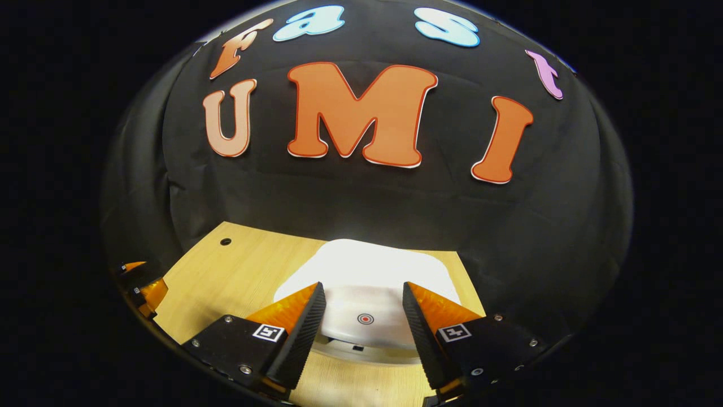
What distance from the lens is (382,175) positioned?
1.502 feet

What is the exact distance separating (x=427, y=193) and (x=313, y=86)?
42.9 centimetres

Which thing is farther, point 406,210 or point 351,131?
point 406,210

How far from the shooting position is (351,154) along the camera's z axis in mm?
430

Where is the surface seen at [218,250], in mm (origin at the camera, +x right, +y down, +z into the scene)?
(-538, 123, 550)

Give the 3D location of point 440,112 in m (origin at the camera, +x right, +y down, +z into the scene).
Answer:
(0.186, -0.285, 0.332)

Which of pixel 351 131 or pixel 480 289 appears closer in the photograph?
pixel 351 131

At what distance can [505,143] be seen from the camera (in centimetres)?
33.7

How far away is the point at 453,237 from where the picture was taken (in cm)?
56.0

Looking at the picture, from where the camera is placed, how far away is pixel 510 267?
561 mm

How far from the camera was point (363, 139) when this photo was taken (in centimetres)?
39.8

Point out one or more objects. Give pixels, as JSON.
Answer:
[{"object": "lid", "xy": [367, 271]}]

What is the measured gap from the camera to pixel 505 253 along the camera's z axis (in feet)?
1.80

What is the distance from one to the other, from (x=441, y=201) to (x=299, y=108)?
0.47 meters

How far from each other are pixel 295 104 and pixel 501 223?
2.395 ft

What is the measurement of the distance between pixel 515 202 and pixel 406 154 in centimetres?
40.1

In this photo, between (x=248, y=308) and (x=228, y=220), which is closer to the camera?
(x=248, y=308)

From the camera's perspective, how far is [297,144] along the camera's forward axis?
0.43m
